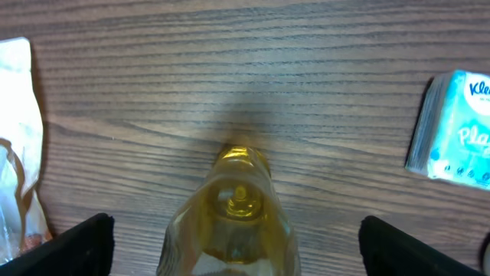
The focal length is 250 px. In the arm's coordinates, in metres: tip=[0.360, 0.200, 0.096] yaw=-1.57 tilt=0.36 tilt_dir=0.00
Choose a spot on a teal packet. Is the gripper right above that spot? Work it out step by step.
Teal packet: at (449, 149)
Where the gripper would land: (243, 172)
Offset right in the picture ~ 0.139 m
Offset up in the picture ~ 0.022 m
Picture right, in the arm's axes = (cos(yaw), sin(yaw)) = (cos(-1.57), sin(-1.57)) = (0.001, -1.000)
Picture up, in the arm's axes = (-sin(yaw), cos(yaw)) = (1.000, 0.001)
Move = offset right * picture right + offset up * picture up = 0.139 * (0.001, -1.000) + 0.022 * (1.000, 0.001) = (0.022, -0.139) m
New position = tip + move = (0.360, 0.200) + (0.022, -0.139) = (0.382, 0.061) m
Length of the move = sqrt(0.022**2 + (-0.139)**2) = 0.141 m
Lined up (within 0.02 m)? 0.141 >= 0.02, so no
